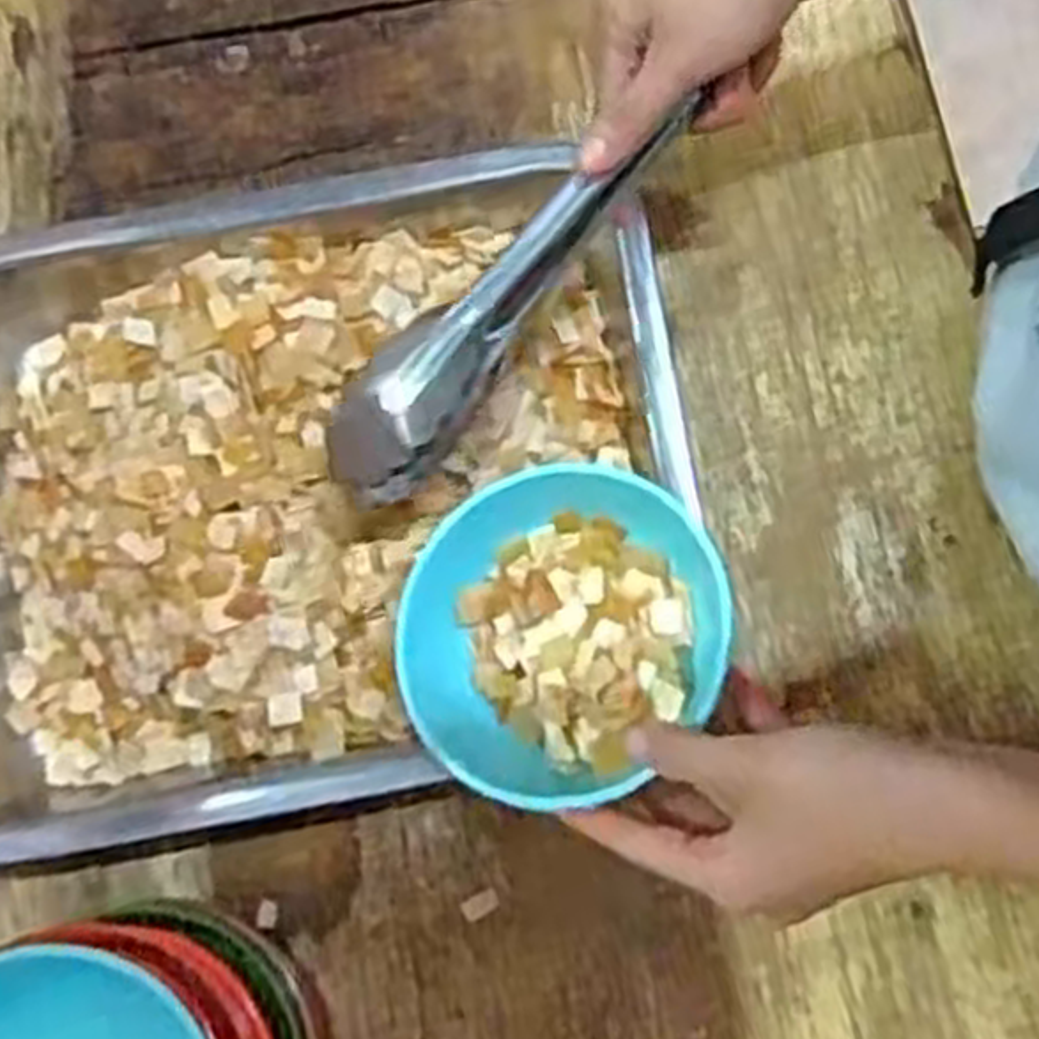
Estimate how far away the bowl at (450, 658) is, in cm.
48.2
